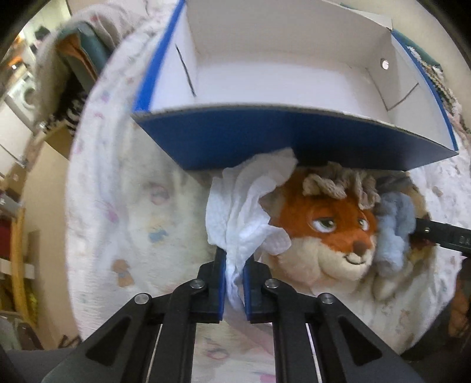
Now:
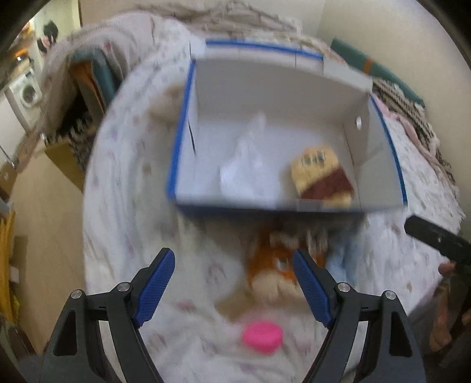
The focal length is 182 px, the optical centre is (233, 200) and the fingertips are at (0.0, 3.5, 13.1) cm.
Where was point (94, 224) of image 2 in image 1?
[74, 192]
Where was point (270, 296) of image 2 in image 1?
[307, 278]
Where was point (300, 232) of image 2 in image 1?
[345, 178]
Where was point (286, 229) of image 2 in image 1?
[325, 175]
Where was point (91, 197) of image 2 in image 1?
[74, 163]
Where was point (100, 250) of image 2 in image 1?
[79, 223]
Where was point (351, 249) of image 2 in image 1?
[404, 207]
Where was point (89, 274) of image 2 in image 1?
[70, 254]
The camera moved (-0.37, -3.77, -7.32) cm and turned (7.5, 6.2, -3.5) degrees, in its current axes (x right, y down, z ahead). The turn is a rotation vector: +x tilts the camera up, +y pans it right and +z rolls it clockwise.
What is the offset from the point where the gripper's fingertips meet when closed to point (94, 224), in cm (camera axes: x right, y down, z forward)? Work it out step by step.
Same point in image 1: (74, 192)
Lens distortion: too large to triangulate
Depth ~ 21.2 cm
Right of the camera ~ -20.8 cm
Down from the camera ~ 3.6 cm
From the fingertips = (right, down, depth) - fingertips = (-20.8, 3.6, 21.2) - (0.0, 3.5, 13.1) = (-20.8, 0.1, 8.1) cm
Is that point where the fingertips would close? no
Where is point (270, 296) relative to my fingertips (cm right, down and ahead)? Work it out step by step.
Same point in image 1: (307, 278)
Lens distortion: too large to triangulate
Depth ~ 18.8 cm
Right of the camera ~ 4.3 cm
Down from the camera ~ 11.2 cm
From the fingertips = (right, down, depth) - fingertips = (4.3, 11.2, 18.8) - (0.0, 3.5, 13.1) = (4.3, 7.7, 5.7) cm
Is that point where the fingertips would close? no
